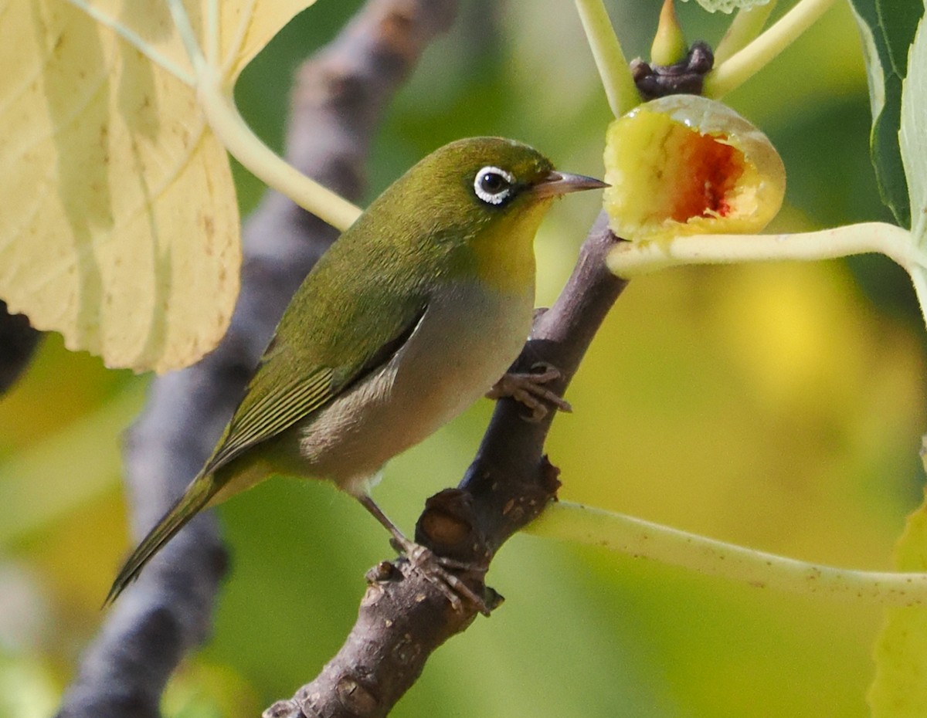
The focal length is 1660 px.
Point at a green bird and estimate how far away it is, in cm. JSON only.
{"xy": [388, 330], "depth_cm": 28.1}
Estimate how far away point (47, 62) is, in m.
0.277
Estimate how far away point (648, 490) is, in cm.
37.0
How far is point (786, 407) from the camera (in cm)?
36.9
